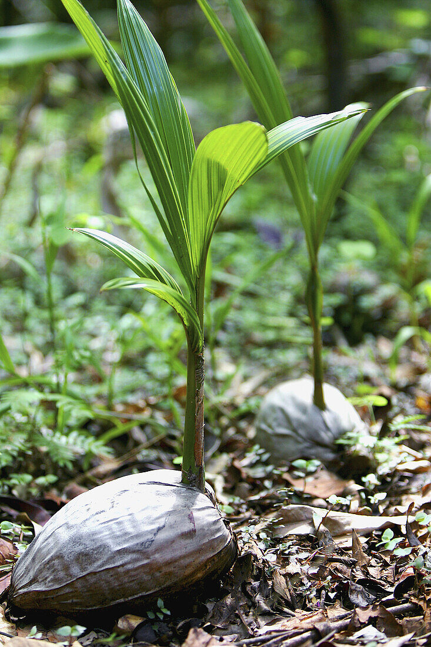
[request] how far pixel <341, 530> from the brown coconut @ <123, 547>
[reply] 31.3 cm
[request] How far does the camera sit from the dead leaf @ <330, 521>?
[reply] 95.2 cm
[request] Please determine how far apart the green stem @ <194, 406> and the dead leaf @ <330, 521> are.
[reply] 26.3 cm
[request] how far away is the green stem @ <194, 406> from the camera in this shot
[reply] 85.5 cm
